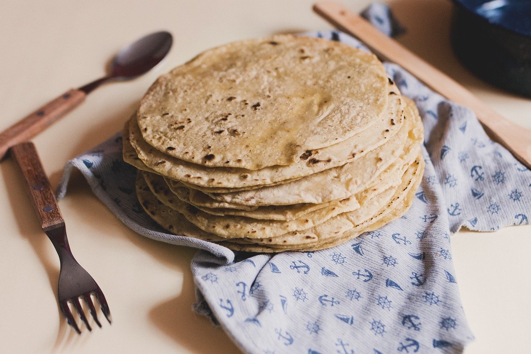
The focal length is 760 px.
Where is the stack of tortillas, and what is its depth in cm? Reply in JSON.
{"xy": [276, 145], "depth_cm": 47.7}
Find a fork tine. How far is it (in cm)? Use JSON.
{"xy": [92, 308], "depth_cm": 45.4}
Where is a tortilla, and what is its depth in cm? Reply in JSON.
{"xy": [263, 102], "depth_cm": 51.3}
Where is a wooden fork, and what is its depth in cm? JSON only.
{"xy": [58, 236], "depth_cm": 49.0}
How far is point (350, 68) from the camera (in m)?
0.537
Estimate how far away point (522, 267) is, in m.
0.492
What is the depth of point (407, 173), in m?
0.515
